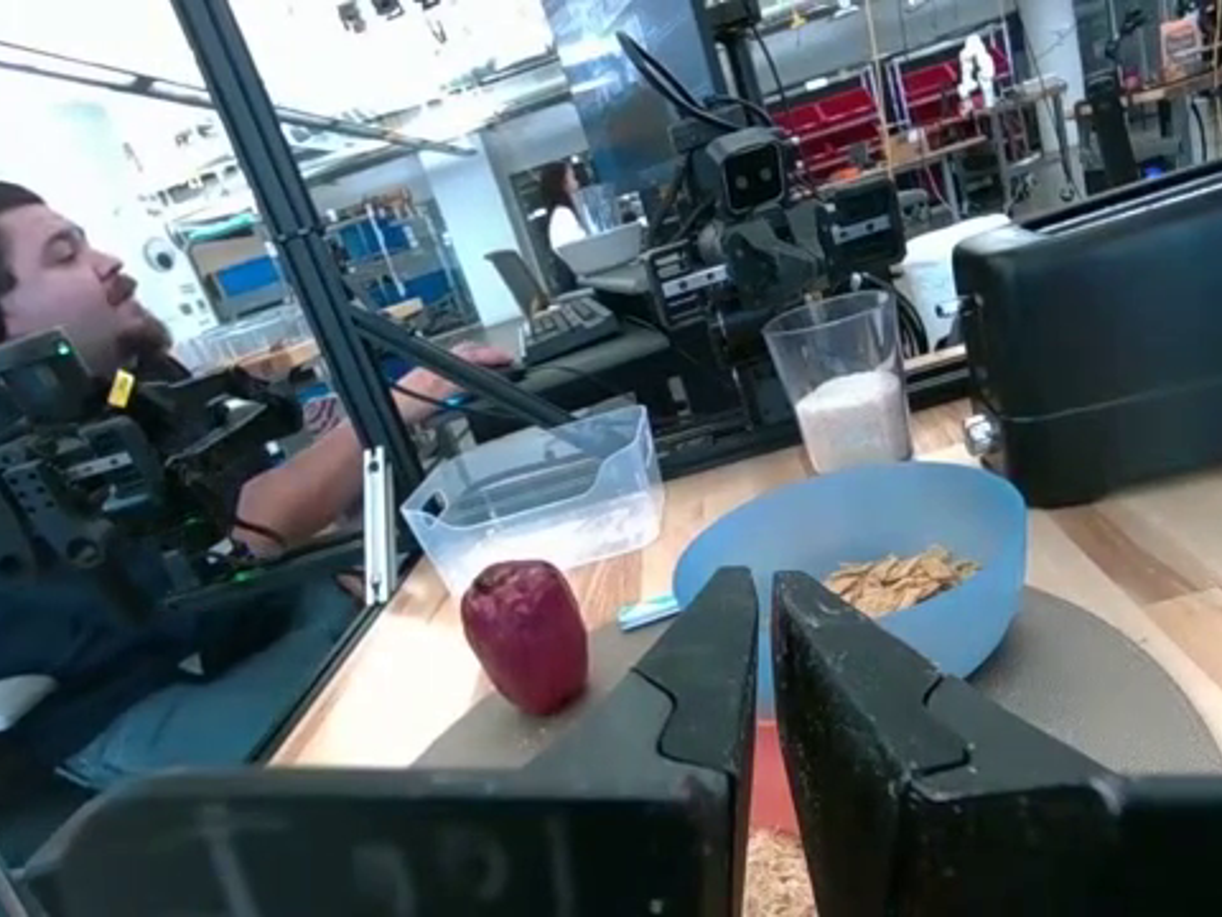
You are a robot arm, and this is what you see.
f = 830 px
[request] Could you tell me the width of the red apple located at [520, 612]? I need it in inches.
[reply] roughly 2.3in
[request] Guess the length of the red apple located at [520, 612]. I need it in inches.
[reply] roughly 3.3in
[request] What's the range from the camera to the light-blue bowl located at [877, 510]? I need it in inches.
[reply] roughly 18.5in
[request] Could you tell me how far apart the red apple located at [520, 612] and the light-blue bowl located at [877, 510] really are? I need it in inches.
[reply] roughly 8.0in
